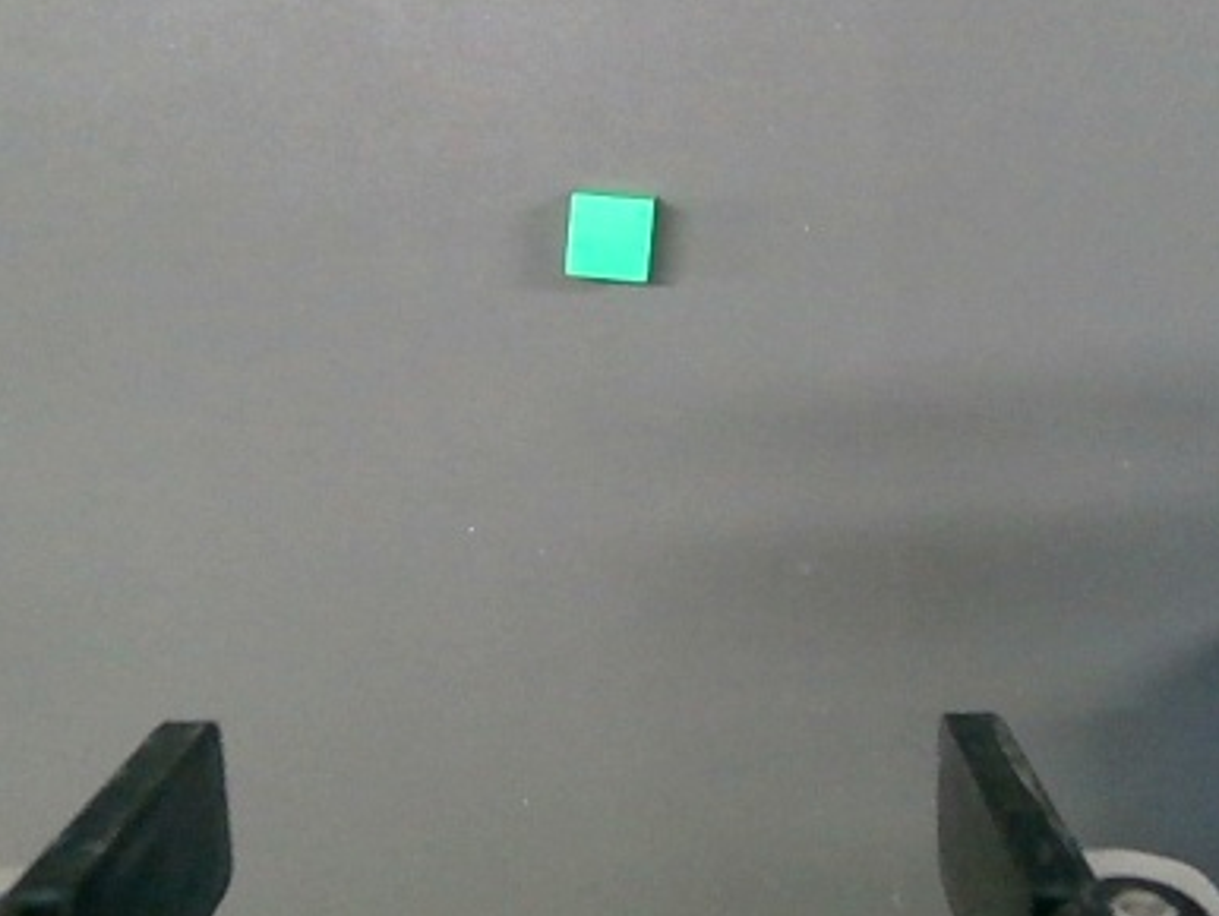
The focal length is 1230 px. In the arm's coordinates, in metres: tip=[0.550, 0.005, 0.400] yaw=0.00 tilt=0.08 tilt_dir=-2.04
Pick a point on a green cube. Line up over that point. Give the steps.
Green cube: at (607, 244)
Spot straight below the gripper: (671, 334)
Error right in the image ≈ -0.026 m
Error up in the image ≈ 0.044 m
Image right, in the arm's axes = (cos(yaw), sin(yaw)) = (cos(0.00), sin(0.00)) = (1.000, 0.000)
Image up, in the arm's axes = (-sin(yaw), cos(yaw)) = (0.000, 1.000)
Move = error right · image right + error up · image up = -0.026 · (1.000, 0.000) + 0.044 · (0.000, 1.000) = (-0.026, 0.044) m
Target = tip + move = (0.550, 0.005) + (-0.026, 0.044) = (0.524, 0.049) m
Length of the move = √((-0.026)² + 0.044²) = 0.051 m
Lined up to begin with (within 0.02 m)? 0.051 ≥ 0.02, so no
